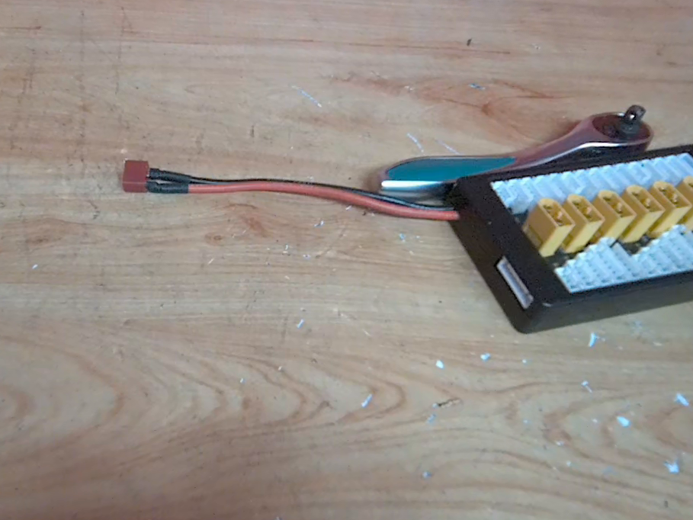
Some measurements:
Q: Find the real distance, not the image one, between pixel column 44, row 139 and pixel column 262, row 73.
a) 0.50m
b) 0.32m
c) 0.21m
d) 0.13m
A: d
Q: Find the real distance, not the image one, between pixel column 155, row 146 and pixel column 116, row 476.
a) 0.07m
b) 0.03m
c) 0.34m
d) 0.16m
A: d
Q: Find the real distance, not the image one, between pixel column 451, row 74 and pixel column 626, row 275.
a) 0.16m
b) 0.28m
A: a
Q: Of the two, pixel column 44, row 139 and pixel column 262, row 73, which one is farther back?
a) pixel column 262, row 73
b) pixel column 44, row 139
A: a
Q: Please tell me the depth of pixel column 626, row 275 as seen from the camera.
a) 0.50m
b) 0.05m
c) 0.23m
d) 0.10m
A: c
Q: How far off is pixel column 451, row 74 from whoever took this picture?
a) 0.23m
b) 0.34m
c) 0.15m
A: b
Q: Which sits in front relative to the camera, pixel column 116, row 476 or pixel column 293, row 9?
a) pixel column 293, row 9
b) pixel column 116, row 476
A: b
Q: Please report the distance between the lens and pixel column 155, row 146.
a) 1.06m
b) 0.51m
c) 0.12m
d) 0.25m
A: d
